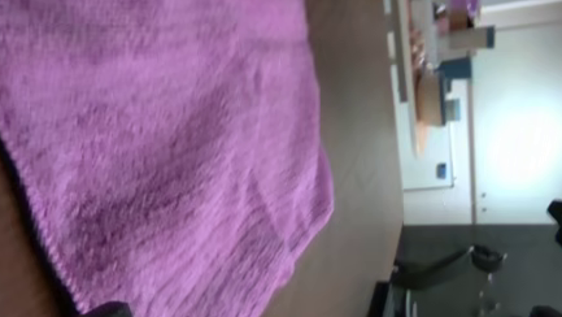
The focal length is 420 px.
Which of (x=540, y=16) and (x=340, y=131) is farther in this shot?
(x=540, y=16)

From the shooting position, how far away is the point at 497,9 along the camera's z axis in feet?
9.356

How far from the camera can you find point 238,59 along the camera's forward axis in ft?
0.862

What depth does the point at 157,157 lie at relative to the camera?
0.190 m

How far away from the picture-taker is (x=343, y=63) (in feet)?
1.714

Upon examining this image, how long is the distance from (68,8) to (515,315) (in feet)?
11.915

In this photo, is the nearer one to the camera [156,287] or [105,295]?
[105,295]

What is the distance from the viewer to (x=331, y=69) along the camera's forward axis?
1.545 ft

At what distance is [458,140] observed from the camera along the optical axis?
10.225ft

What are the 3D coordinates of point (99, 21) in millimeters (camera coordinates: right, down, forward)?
(-68, -52, 168)

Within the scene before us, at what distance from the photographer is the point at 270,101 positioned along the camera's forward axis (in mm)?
314

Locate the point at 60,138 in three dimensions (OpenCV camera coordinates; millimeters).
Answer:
(-74, -7, 150)

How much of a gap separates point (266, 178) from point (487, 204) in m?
3.296

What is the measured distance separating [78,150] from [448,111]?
135.0 centimetres

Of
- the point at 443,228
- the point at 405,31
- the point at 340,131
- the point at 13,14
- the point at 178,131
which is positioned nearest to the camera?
the point at 13,14

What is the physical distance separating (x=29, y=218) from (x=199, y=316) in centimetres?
8.5

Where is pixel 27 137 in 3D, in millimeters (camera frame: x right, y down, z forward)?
(-79, -7, 140)

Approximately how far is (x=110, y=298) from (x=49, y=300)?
1.9 centimetres

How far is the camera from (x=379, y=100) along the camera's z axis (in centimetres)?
74.6

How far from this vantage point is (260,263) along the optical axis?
0.253 meters

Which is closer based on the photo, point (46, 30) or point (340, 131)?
point (46, 30)

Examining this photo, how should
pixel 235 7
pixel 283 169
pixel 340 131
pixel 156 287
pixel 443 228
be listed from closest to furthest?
pixel 156 287 < pixel 235 7 < pixel 283 169 < pixel 340 131 < pixel 443 228

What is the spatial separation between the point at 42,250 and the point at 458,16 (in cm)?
178.8
